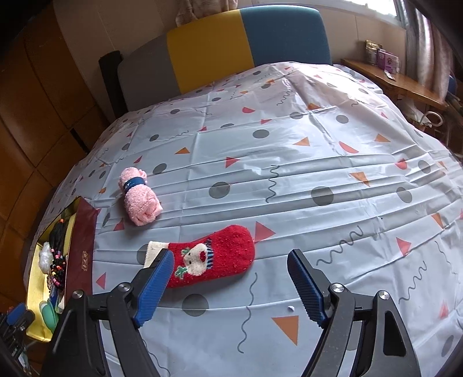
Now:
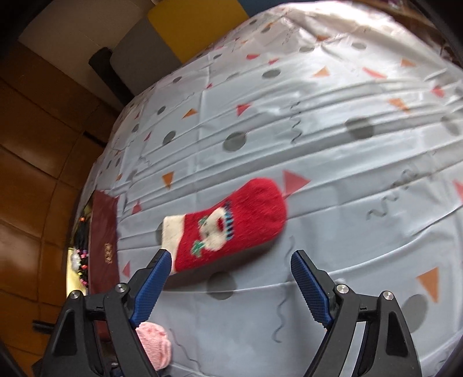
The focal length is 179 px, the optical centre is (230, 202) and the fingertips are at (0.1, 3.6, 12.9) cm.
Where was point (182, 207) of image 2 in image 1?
[166, 235]
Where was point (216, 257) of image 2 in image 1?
[195, 281]
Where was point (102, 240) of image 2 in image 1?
[80, 246]
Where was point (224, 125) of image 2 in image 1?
[213, 172]
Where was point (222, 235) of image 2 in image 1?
[203, 264]
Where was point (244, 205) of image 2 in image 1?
[223, 244]
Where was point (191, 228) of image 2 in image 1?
[175, 254]
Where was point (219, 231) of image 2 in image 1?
[200, 261]
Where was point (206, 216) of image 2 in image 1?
[188, 247]
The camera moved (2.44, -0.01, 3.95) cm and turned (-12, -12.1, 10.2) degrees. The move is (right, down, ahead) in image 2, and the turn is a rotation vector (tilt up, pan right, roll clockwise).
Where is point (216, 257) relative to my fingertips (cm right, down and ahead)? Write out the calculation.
Same point in image 1: (195, 281)
Lens distortion: small
Without the rotation = (195, 281) rotated by (12, 12.1, -10.2) degrees = (244, 240)
Disparity in x = 244 - 216 = 28 px
Pixels from centre = 244 - 230 = 14 px
Depth = (focal length * move right - pixels from centre * move ahead) / disparity = (179 * 2.44 - 14 * 3.95) / 28 = (436.76 - 55.3) / 28 = 381.46 / 28 = 13.6 cm
Right of the camera = (x - centre x) * depth / focal length = (216 - 230) * 13.6 / 179 = -1.1 cm
Down from the camera = (y - centre y) * depth / focal length = (257 - 202) * 13.6 / 179 = 4.2 cm
Offset = (right, down, depth) - fingertips = (-1.1, 4.2, 13.6) - (0.1, 3.6, 12.9) = (-1.2, 0.6, 0.7) cm
Between the fingers? yes
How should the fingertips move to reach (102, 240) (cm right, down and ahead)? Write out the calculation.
Same point in image 1: (80, 246)
Lens distortion: too large to triangulate
Estimated depth ~ 22.6 cm
Right of the camera ~ -20.4 cm
Down from the camera ~ 6.0 cm
Offset = (right, down, depth) - fingertips = (-20.4, 6.0, 22.6) - (0.1, 3.6, 12.9) = (-20.5, 2.4, 9.7) cm
Between the fingers? no
